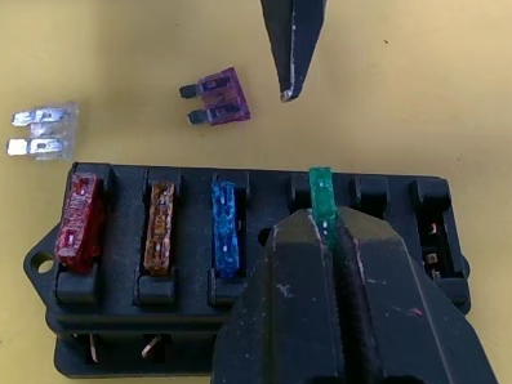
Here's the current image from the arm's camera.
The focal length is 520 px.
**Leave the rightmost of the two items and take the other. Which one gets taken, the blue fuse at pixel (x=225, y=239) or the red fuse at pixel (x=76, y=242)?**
The red fuse.

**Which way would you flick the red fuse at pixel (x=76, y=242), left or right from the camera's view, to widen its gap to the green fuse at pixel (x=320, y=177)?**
Left.

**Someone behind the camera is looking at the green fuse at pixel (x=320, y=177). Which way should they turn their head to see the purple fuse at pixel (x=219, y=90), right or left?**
Left.

